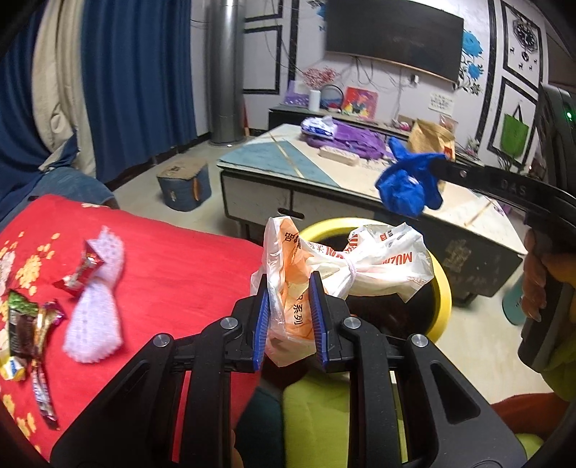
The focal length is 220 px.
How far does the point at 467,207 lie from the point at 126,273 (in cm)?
99.9

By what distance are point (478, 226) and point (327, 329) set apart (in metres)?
0.822

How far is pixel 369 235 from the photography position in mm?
169

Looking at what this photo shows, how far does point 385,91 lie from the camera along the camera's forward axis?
5.217ft

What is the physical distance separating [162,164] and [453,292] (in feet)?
7.818

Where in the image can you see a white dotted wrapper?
(95,317)

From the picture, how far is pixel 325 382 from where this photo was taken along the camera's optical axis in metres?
0.311

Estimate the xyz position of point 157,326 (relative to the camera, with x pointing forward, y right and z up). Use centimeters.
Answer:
(15.3, -11.2, -8.3)

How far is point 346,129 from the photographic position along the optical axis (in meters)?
0.999

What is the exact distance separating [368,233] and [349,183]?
0.567 m

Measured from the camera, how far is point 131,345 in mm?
133

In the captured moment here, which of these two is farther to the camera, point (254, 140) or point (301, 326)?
point (254, 140)

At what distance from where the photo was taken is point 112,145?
1.253 meters

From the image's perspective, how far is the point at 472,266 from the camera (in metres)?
0.608

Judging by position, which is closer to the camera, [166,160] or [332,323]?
[332,323]

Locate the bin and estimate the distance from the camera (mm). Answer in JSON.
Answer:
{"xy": [441, 288], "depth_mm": 276}

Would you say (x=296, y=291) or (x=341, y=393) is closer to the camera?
(x=296, y=291)

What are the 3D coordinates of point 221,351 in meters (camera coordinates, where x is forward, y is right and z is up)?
(0.060, -0.021, -0.039)

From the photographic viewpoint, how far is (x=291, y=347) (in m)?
0.104

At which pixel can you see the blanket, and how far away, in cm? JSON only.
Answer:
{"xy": [173, 266], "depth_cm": 20.9}
